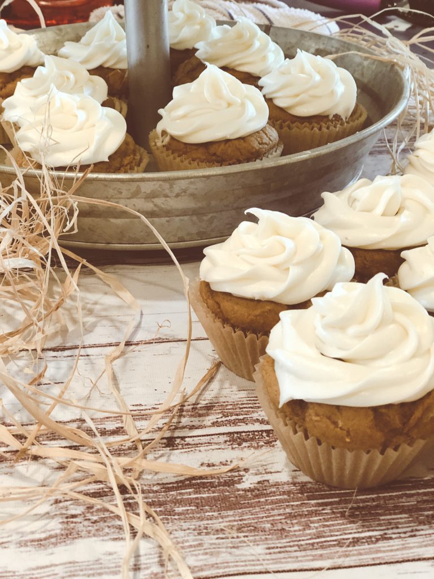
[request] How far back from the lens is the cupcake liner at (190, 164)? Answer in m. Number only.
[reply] 0.483
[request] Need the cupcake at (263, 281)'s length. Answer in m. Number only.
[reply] 0.067
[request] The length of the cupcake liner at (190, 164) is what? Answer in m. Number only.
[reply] 0.068
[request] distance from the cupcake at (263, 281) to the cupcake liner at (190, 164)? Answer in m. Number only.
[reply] 0.122
